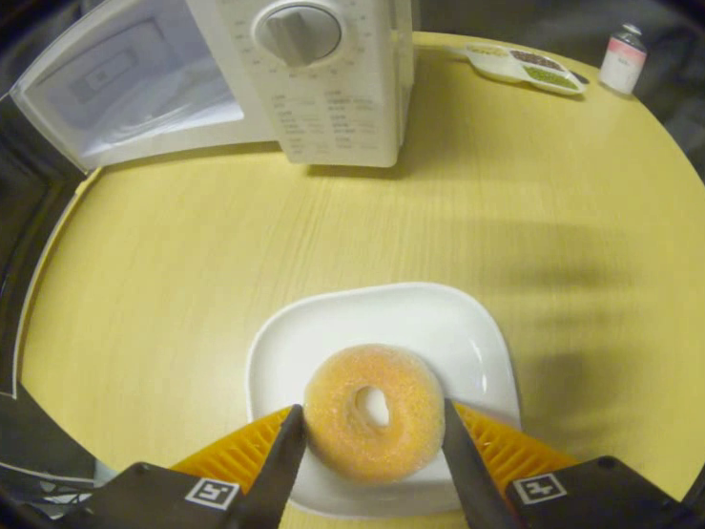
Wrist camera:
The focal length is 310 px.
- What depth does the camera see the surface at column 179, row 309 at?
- approx. 192 mm
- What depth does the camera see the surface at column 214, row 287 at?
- approx. 195 mm
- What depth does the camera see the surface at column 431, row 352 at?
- approx. 151 mm
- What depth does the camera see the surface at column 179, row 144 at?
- approx. 243 mm
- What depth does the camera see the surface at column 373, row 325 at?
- approx. 163 mm
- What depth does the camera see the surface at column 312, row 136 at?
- approx. 187 mm
